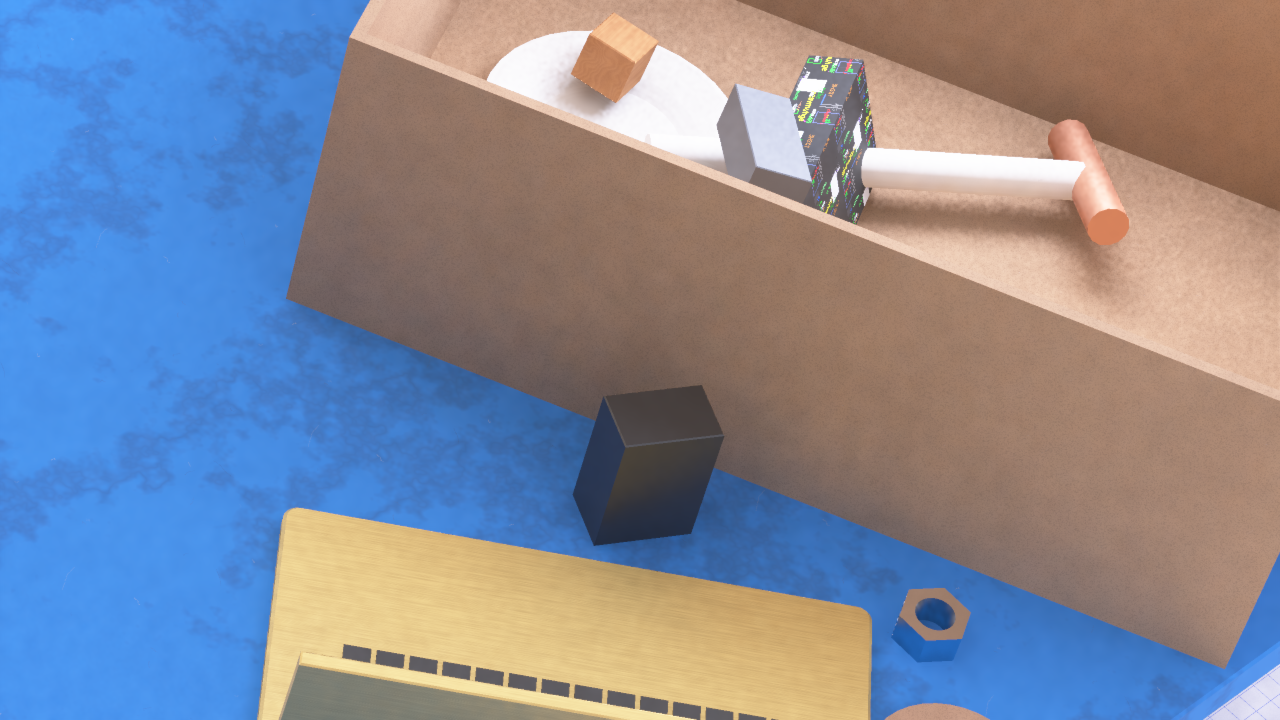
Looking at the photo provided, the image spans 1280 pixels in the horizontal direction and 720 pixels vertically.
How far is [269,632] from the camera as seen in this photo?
2932mm

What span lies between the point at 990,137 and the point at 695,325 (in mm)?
389

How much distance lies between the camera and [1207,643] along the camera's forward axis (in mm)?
3074

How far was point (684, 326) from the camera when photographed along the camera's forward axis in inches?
119.48

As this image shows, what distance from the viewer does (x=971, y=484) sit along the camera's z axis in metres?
3.047

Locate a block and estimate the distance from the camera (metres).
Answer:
(763, 143), 3.120 metres

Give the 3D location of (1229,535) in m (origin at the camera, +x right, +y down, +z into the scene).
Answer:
(0.340, 0.101, 3.010)

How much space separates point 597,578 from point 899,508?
194 millimetres

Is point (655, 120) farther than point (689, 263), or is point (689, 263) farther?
point (655, 120)

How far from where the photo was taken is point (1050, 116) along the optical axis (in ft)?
11.041

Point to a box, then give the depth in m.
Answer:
[647,464], 2.998 m

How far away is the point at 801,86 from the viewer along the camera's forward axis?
321.6 centimetres

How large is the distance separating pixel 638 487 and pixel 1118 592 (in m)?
0.295

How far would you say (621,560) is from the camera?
3.039 metres

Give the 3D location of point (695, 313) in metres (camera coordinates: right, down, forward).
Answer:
(0.032, -0.027, 3.025)

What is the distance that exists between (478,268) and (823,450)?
0.751 ft

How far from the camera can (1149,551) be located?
3039 millimetres

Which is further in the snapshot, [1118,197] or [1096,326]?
[1118,197]
